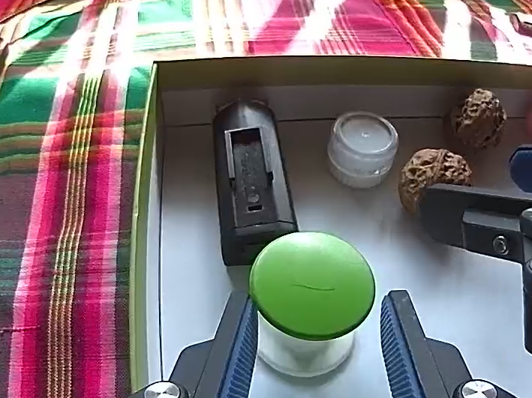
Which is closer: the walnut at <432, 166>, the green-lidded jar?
It's the green-lidded jar.
